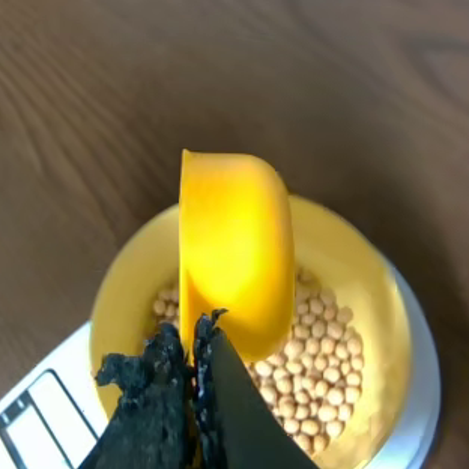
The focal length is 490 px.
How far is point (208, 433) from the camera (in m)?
0.063
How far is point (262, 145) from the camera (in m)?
0.326
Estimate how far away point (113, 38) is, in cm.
41.4
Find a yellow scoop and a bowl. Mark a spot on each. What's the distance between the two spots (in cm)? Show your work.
Yellow scoop: pixel (236, 277), depth ~ 11.9 cm
Bowl: pixel (337, 254), depth ~ 20.3 cm
Gap across the image ~ 5.3 cm
Depth gap = 20.3 - 11.9 = 8.4 cm
Total distance = sqrt(gap across the image**2 + depth gap**2) = sqrt(5.3**2 + 8.4**2) = 9.9 cm
